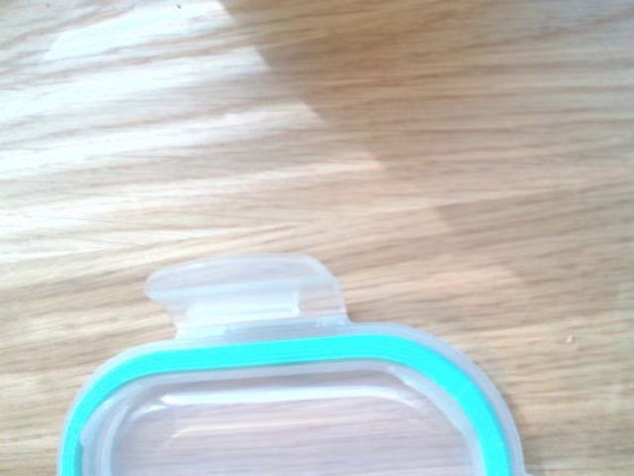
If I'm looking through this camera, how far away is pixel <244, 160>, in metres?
approximately 0.170 meters
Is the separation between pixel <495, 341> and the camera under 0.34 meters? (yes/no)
yes
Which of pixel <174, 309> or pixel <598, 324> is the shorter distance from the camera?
pixel <598, 324>
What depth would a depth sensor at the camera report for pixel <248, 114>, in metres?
approximately 0.170 meters
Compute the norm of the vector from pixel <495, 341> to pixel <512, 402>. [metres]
approximately 0.016 meters
